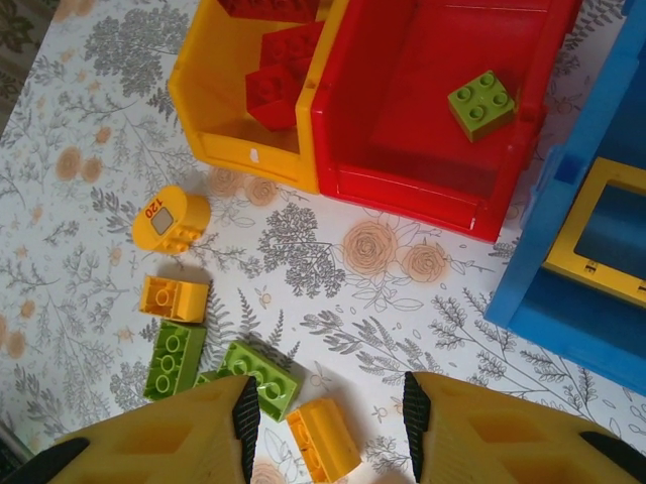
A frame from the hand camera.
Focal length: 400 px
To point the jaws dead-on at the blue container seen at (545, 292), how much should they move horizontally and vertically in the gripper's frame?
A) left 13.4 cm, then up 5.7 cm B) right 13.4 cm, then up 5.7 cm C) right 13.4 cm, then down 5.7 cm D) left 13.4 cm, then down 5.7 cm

C

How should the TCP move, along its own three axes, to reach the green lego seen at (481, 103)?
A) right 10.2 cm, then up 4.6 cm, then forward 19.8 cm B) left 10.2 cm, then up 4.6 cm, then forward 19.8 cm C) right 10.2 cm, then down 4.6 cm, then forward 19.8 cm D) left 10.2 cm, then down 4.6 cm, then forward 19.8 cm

A

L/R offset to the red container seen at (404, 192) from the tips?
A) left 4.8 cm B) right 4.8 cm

B

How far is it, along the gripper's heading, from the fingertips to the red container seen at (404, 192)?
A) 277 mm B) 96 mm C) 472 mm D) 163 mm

D

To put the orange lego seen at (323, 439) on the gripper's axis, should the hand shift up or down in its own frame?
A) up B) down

B

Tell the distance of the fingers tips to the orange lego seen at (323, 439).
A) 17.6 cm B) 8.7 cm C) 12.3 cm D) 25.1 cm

A

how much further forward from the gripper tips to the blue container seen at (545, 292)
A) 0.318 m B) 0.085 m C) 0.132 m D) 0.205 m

C

